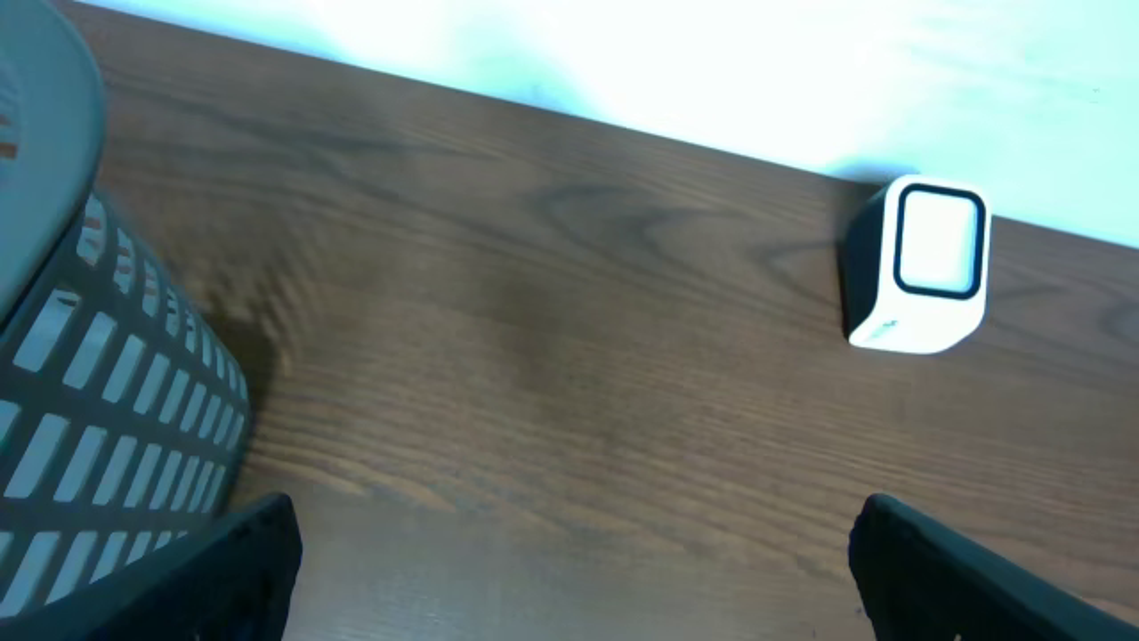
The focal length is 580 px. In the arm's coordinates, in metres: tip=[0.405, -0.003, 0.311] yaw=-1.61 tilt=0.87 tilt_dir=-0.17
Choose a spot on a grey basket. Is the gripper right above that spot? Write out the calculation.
Grey basket: at (125, 392)
Where the gripper would land: (496, 555)
Gap right in the picture ≈ -0.156 m
Gap up in the picture ≈ 0.055 m
Picture right, in the arm's axes = (cos(yaw), sin(yaw)) = (cos(-1.61), sin(-1.61)) = (-0.039, -0.999)
Picture up, in the arm's axes = (-sin(yaw), cos(yaw)) = (0.999, -0.039)
Move = gap right × picture right + gap up × picture up = -0.156 × (-0.039, -0.999) + 0.055 × (0.999, -0.039) = (0.061, 0.154) m
Target = tip + move = (0.405, -0.003) + (0.061, 0.154) = (0.466, 0.151) m
Length of the move = √(0.061² + 0.154²) = 0.166 m
Lined up (within 0.02 m)? 0.166 ≥ 0.02, so no
